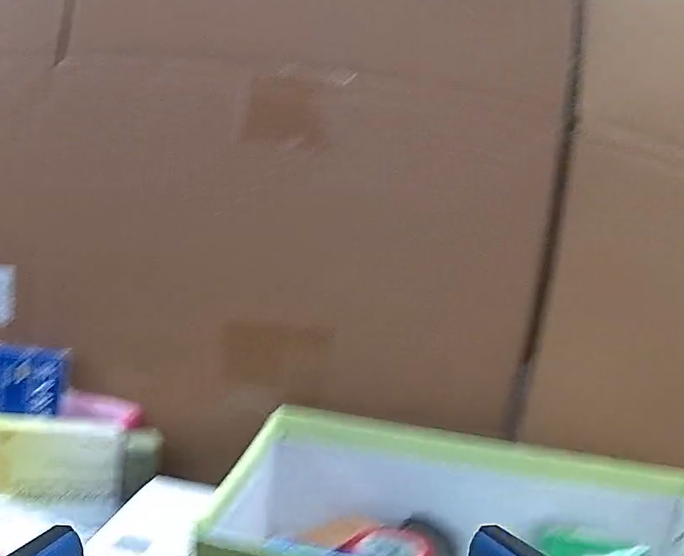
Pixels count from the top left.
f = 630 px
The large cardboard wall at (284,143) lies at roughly sixteen inches from the camera.
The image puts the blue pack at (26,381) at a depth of fifteen inches.
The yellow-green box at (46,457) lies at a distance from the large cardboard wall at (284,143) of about ten inches.
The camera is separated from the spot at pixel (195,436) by sixteen inches.
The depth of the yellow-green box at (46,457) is fourteen inches.
